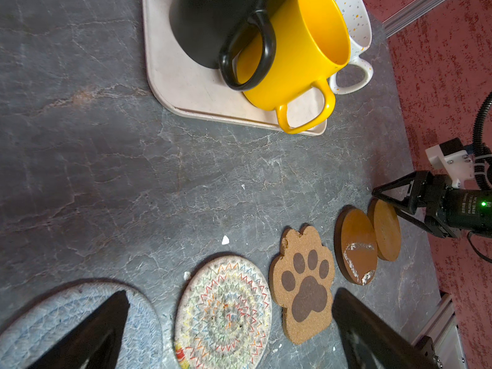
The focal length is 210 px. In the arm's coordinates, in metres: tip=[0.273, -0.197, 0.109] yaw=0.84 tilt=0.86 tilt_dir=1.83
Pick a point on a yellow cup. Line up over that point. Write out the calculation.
Yellow cup: pixel (316, 18)
Where the gripper would land: (163, 270)
Error right in the image ≈ 0.118 m
Error up in the image ≈ 0.233 m
Image right, in the arm's axes = (cos(yaw), sin(yaw)) = (cos(0.84), sin(0.84)) = (0.667, 0.745)
Image up, in the arm's axes = (-sin(yaw), cos(yaw)) = (-0.745, 0.667)
Move = error right × image right + error up × image up = 0.118 × (0.667, 0.745) + 0.233 × (-0.745, 0.667) = (-0.095, 0.243) m
Target = tip + move = (0.273, -0.197) + (-0.095, 0.243) = (0.178, 0.046) m
Length of the move = √((-0.095)² + 0.243²) = 0.261 m
Already lined up (within 0.02 m)? 0.261 ≥ 0.02, so no
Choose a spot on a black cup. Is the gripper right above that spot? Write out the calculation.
Black cup: pixel (215, 25)
Where the gripper would land: (163, 270)
Error right in the image ≈ 0.017 m
Error up in the image ≈ 0.197 m
Image right, in the arm's axes = (cos(yaw), sin(yaw)) = (cos(0.84), sin(0.84)) = (0.667, 0.745)
Image up, in the arm's axes = (-sin(yaw), cos(yaw)) = (-0.745, 0.667)
Move = error right × image right + error up × image up = 0.017 × (0.667, 0.745) + 0.197 × (-0.745, 0.667) = (-0.135, 0.144) m
Target = tip + move = (0.273, -0.197) + (-0.135, 0.144) = (0.138, -0.053) m
Length of the move = √((-0.135)² + 0.144²) = 0.197 m
Lined up (within 0.02 m)? 0.197 ≥ 0.02, so no
